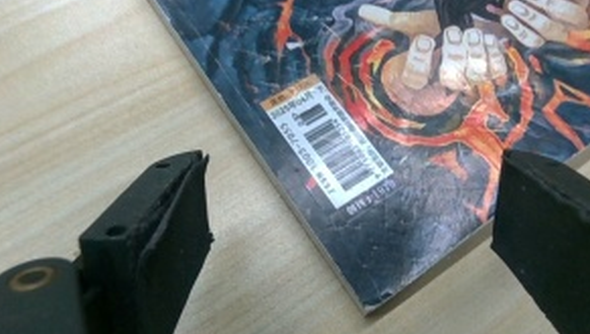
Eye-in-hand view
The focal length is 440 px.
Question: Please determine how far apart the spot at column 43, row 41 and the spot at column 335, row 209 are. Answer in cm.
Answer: Around 11.3 centimetres.

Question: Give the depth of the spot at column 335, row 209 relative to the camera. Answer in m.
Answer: Around 0.128 metres.

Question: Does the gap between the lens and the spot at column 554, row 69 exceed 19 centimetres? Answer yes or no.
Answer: No.

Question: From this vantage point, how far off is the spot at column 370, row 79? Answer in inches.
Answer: Around 5.7 inches.

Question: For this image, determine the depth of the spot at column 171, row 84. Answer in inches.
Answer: Around 5.7 inches.

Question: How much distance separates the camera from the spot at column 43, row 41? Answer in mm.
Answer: Around 151 millimetres.

